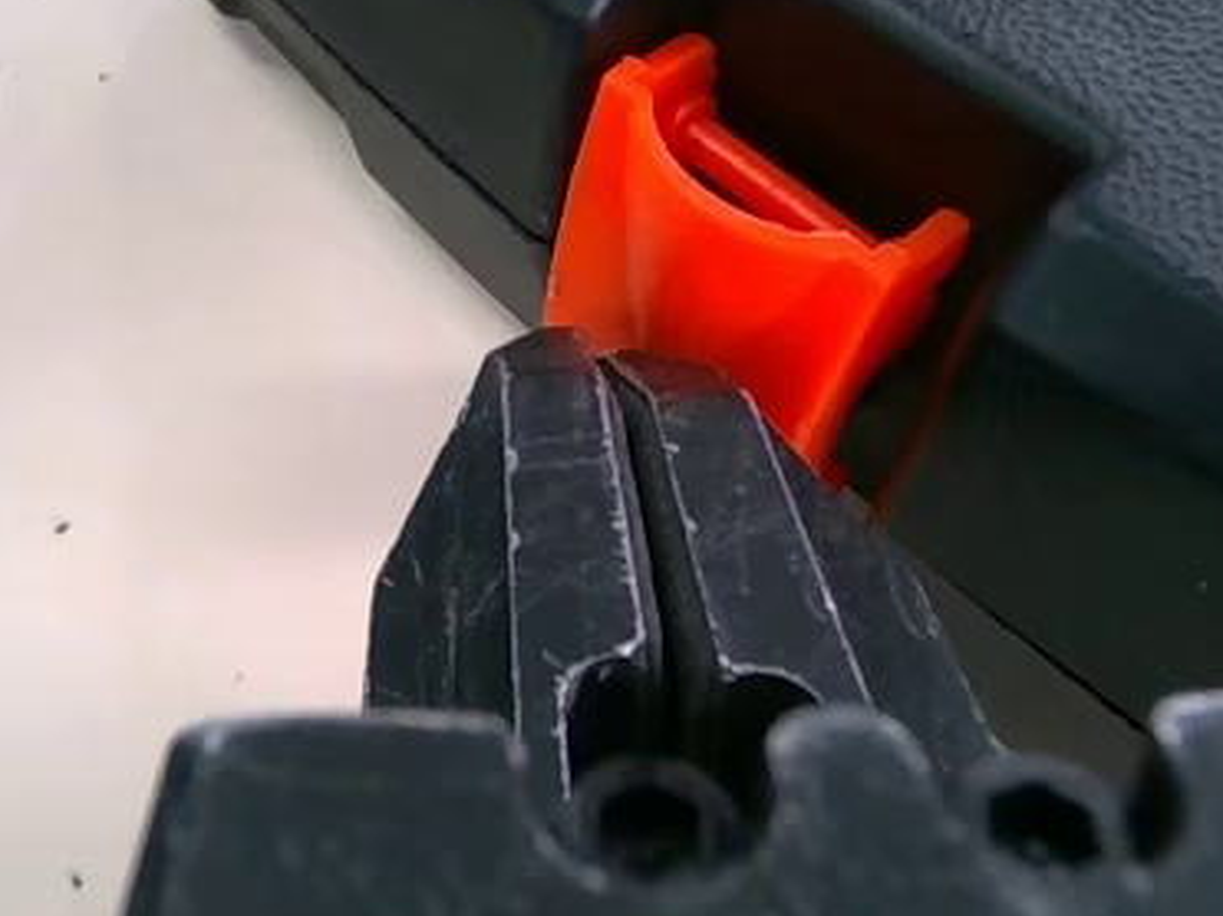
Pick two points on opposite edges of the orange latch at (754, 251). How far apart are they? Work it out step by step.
True size ≈ 2.9 cm
Edge pixels: (577, 154), (912, 339)
Size in pixels = √((912 − 577)² + (339 − 154)²) = 383 px
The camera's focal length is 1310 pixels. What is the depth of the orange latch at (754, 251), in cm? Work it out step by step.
Distance from the camera = focal length × true size ÷ size in pixels = 1310 × 2.9 ÷ 383 = 9.9 cm
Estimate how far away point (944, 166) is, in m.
0.092
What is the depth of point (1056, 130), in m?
0.085
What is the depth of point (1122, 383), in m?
0.081
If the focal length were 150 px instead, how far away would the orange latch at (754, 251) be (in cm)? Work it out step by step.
Distance from the camera = focal length × true size ÷ size in pixels = 150 × 2.9 ÷ 383 = 1.1 cm
